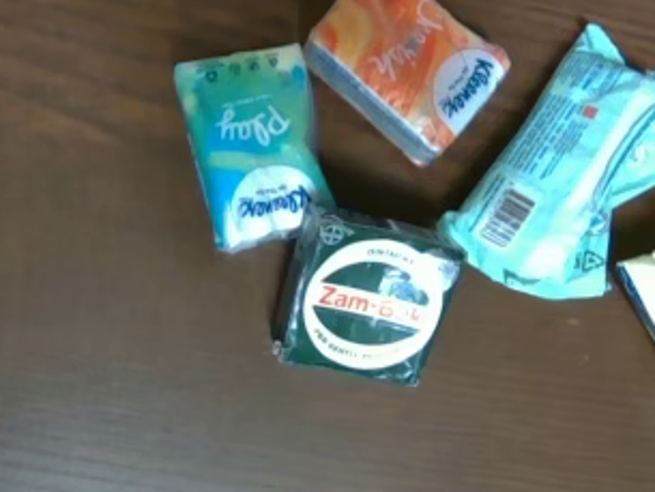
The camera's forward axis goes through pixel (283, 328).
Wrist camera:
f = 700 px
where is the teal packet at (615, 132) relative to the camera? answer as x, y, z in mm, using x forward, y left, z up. (290, -138, 82)
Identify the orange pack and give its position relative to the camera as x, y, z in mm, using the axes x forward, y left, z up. (283, -53, 105)
